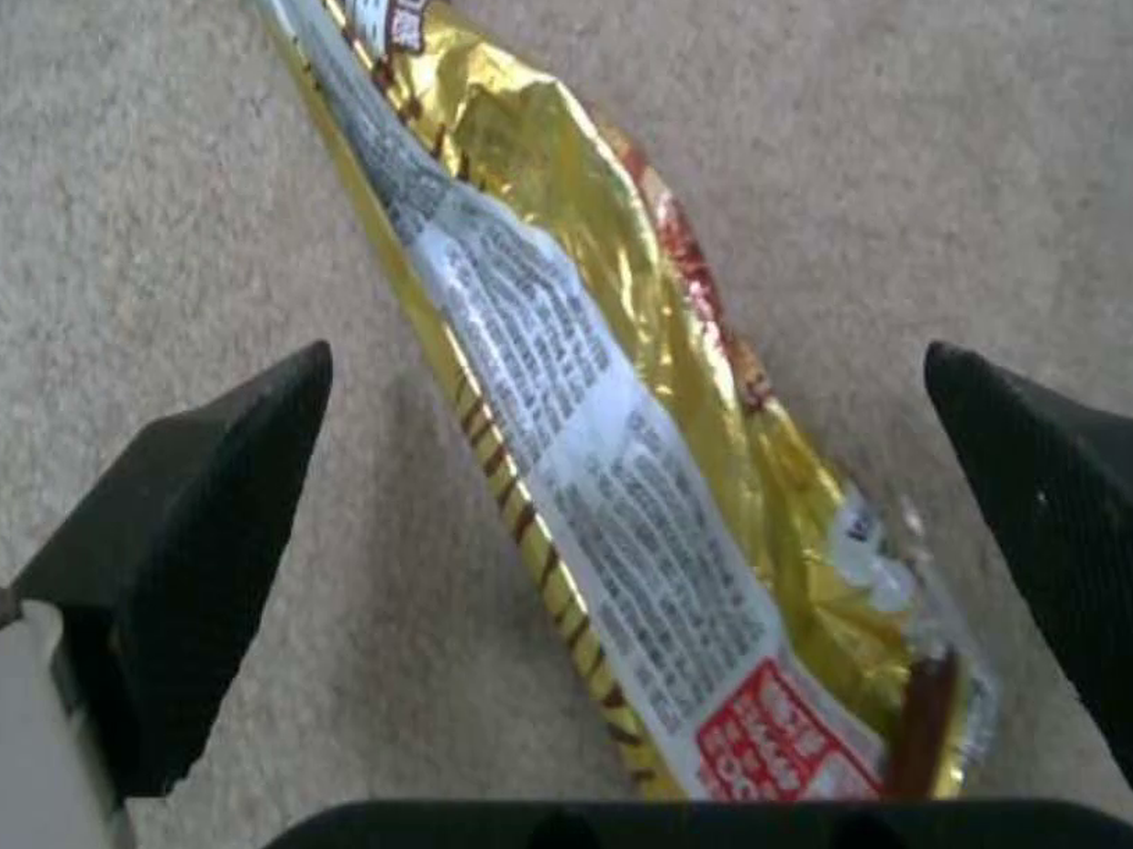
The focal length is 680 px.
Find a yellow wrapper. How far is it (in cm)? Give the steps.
Position in the image: (763, 659)
Endpoints: (448, 395), (704, 260)
Apparent size = √((704 − 448)² + (395 − 260)²) = 289 px
Real size ≈ 5.2 cm
Depth = focal length × real size / apparent size = 680 × 5.2 / 289 = 12.2 cm
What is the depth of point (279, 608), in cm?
13.7
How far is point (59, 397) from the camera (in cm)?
13.6
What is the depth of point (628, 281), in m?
0.126
